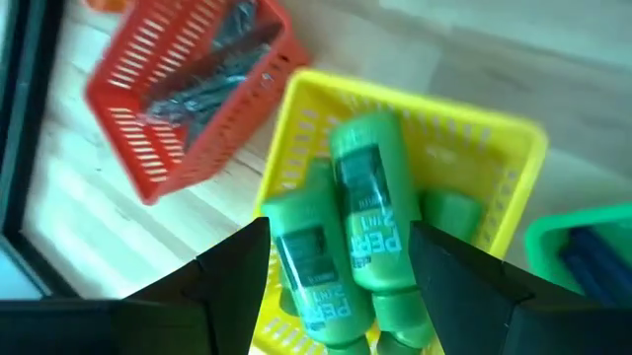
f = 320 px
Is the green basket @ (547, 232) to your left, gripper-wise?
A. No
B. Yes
A
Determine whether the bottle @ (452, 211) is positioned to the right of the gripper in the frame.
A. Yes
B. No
A
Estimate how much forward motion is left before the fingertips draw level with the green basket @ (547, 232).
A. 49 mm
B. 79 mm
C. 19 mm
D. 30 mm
A
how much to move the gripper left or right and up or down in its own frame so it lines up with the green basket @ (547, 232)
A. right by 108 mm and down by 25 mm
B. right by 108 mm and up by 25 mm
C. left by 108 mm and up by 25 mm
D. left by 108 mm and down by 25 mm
A
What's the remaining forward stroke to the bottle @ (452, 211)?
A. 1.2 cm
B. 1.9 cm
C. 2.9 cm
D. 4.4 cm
D
